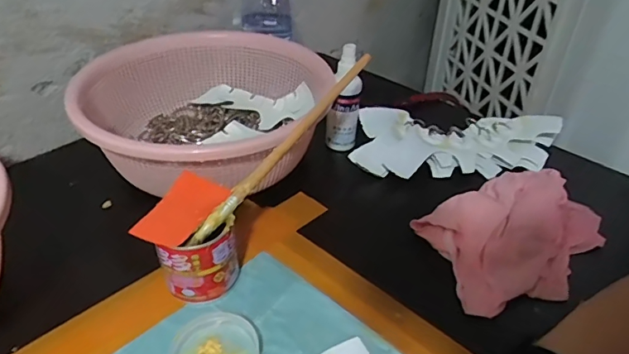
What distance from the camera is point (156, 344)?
37.5 centimetres

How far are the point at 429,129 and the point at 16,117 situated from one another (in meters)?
0.491

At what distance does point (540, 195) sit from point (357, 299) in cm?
21.6

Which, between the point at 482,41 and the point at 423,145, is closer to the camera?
the point at 423,145

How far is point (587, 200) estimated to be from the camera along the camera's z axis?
594 mm

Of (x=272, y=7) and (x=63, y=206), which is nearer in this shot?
(x=63, y=206)

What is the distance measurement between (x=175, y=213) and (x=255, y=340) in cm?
12.2

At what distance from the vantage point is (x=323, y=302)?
0.408m

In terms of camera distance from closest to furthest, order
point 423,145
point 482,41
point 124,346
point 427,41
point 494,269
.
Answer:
point 124,346, point 494,269, point 423,145, point 482,41, point 427,41

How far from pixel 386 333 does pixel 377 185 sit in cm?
22.1

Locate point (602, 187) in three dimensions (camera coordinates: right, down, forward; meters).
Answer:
(0.354, 0.013, 0.584)

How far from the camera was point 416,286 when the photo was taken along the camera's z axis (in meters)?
0.557

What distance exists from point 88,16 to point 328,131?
0.317 metres

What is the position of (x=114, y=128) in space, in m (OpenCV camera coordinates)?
(-0.248, -0.060, 0.589)

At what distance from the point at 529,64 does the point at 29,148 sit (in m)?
0.706

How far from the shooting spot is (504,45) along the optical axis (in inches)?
31.24

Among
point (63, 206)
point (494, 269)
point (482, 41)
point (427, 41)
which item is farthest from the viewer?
point (427, 41)

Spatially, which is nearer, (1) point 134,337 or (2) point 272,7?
(1) point 134,337

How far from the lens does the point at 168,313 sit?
0.400 meters

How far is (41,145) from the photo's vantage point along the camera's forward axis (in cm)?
58.7

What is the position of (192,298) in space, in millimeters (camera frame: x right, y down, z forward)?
(-104, 103, 403)

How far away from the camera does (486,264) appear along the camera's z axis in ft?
1.409

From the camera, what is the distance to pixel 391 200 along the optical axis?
1.892ft
